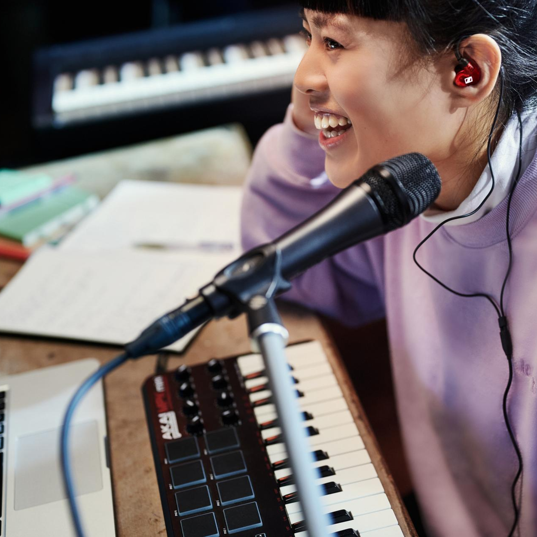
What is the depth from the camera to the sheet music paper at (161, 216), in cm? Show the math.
Edge pixels: (59, 243), (239, 246)
Actual span parallel to the image plane ≈ 32.5 cm
Apparent span = √((239 - 59)² + (246 - 243)²) = 180 px
Focal length ≈ 710 px
Depth = focal length · actual span / apparent span = 710 · 32.5 / 180 = 128.2 cm
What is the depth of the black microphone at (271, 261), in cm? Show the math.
Edge pixels: (124, 349), (438, 178)
Actual span parallel to the image plane ≈ 27.3 cm
Apparent span = √((438 - 124)² + (349 - 178)²) = 358 px
Depth = focal length · actual span / apparent span = 710 · 27.3 / 358 = 54.1 cm
